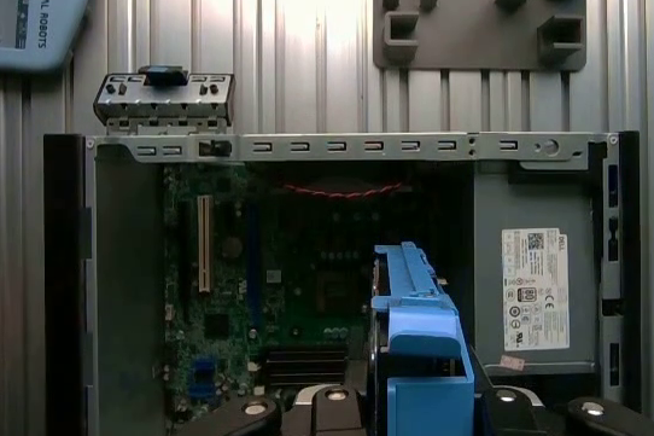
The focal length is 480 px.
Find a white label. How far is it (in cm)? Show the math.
Position in the image: (536, 309)
Endpoints: (534, 230), (537, 350)
Size in the image = sqrt((537 - 534)^2 + (350 - 230)^2) = 120 px
True size: about 7.7 cm
Depth = focal length * true size / size in the image = 480 * 7.7 / 120 = 30.8 cm
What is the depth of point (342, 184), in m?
0.301
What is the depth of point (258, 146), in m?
0.284
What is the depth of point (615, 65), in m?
0.471
